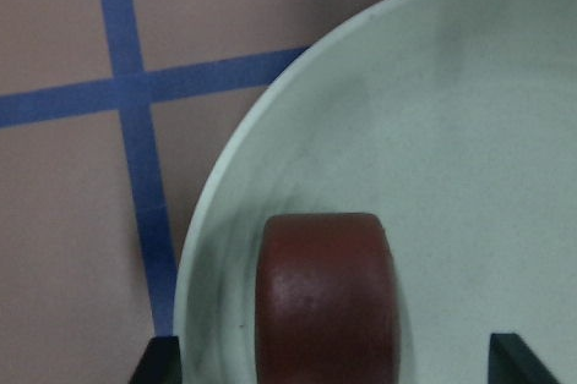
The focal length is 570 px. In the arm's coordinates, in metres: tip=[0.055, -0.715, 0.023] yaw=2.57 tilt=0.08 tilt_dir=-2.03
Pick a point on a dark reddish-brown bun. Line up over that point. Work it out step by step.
Dark reddish-brown bun: pixel (328, 328)
Going straight down, the gripper lands at: (331, 354)
Gap right in the image ≈ -0.002 m
Gap up in the image ≈ 0.016 m
Image right, in the arm's axes = (cos(yaw), sin(yaw)) = (cos(2.57), sin(2.57)) = (-0.841, 0.541)
Image up, in the arm's axes = (-sin(yaw), cos(yaw)) = (-0.541, -0.841)
Move = gap right × image right + gap up × image up = -0.002 × (-0.841, 0.541) + 0.016 × (-0.541, -0.841) = (-0.007, -0.015) m
New position = tip + move = (0.055, -0.715) + (-0.007, -0.015) = (0.048, -0.730) m
Length of the move = √((-0.007)² + (-0.015)²) = 0.017 m
Lined up to begin with (within 0.02 m)? 0.017 < 0.02, so yes
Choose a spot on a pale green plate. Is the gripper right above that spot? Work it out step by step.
Pale green plate: pixel (504, 125)
Going straight down, the gripper lands at: (331, 354)
Gap right in the image ≈ 0.055 m
Gap up in the image ≈ 0.065 m
Image right, in the arm's axes = (cos(yaw), sin(yaw)) = (cos(2.57), sin(2.57)) = (-0.841, 0.541)
Image up, in the arm's axes = (-sin(yaw), cos(yaw)) = (-0.541, -0.841)
Move = gap right × image right + gap up × image up = 0.055 × (-0.841, 0.541) + 0.065 × (-0.541, -0.841) = (-0.081, -0.025) m
New position = tip + move = (0.055, -0.715) + (-0.081, -0.025) = (-0.026, -0.740) m
Length of the move = √((-0.081)² + (-0.025)²) = 0.085 m
Lined up (within 0.02 m)? 0.085 ≥ 0.02, so no
